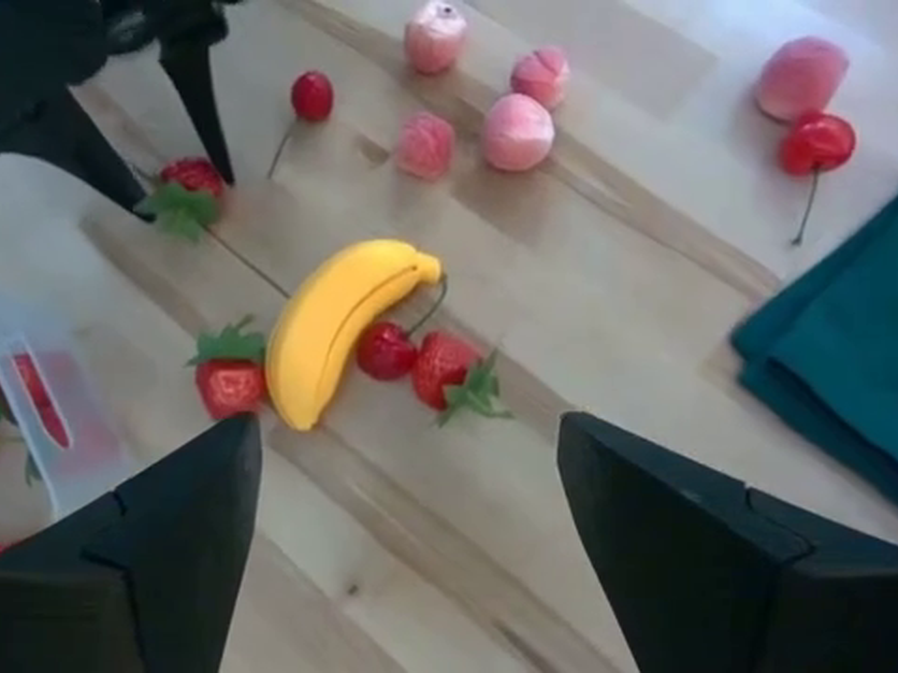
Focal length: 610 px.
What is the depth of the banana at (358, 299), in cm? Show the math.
True span ~ 8.9 cm
Opposite edges: (271, 397), (408, 243)
Span in the image = sqrt((408 - 271)**2 + (397 - 243)**2) = 206 px
Depth = focal length * true span / span in the image = 610 * 8.9 / 206 = 26.4 cm
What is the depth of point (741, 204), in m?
0.27
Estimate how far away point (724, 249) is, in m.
0.27
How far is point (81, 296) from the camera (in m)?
0.31
